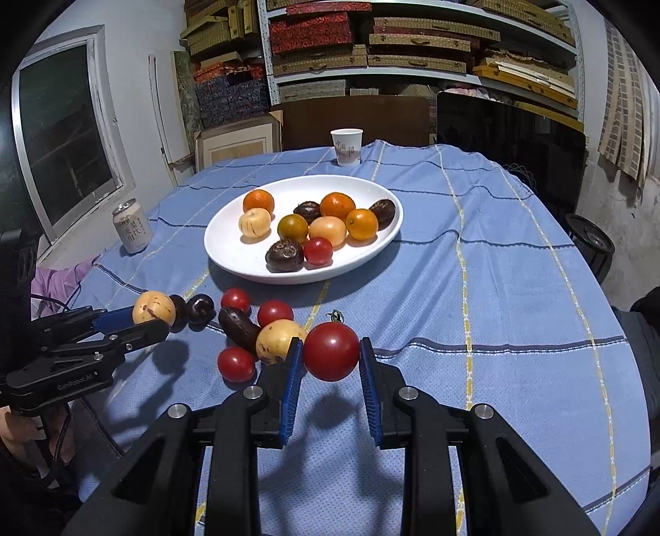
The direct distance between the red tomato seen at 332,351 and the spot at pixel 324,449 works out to 83mm.
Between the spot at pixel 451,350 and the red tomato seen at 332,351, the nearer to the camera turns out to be the red tomato seen at 332,351.
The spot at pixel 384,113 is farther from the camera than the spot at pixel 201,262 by 807mm.
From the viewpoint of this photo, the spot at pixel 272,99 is 1202mm away.
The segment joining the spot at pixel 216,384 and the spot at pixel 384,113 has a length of 1408mm.
